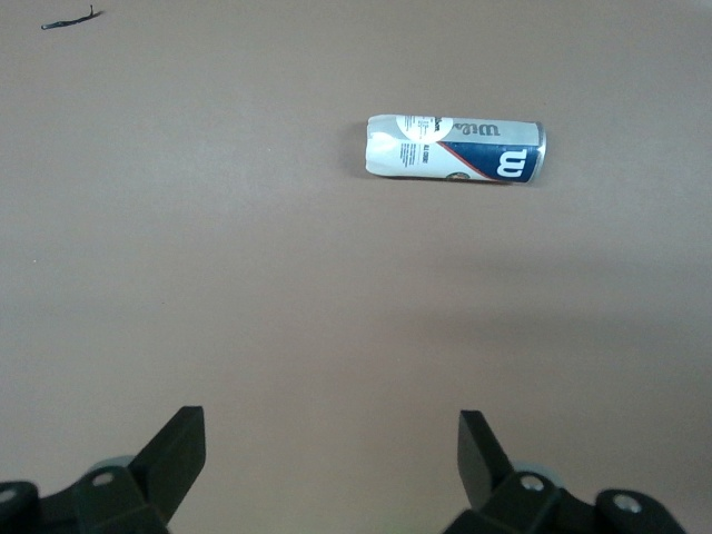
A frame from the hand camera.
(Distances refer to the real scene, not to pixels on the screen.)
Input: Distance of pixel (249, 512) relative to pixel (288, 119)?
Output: 60.2 centimetres.
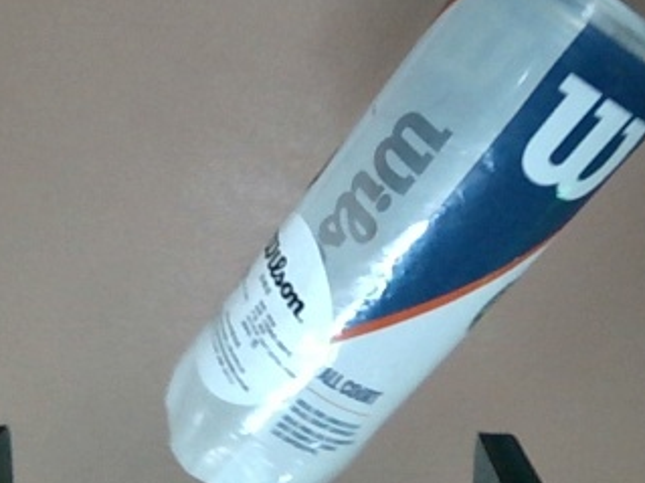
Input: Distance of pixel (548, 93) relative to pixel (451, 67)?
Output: 2.9 centimetres.
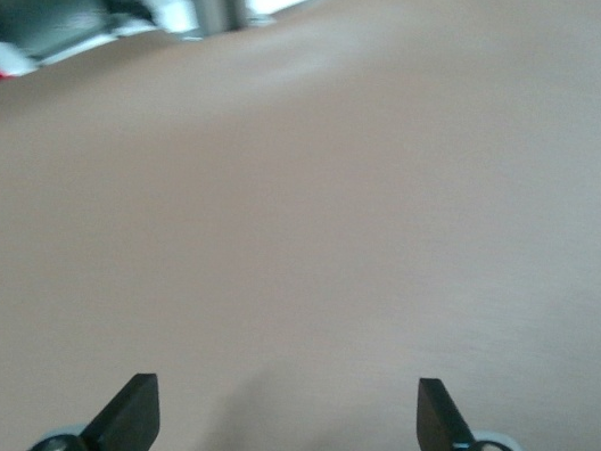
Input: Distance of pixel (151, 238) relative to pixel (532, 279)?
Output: 20.2 centimetres.
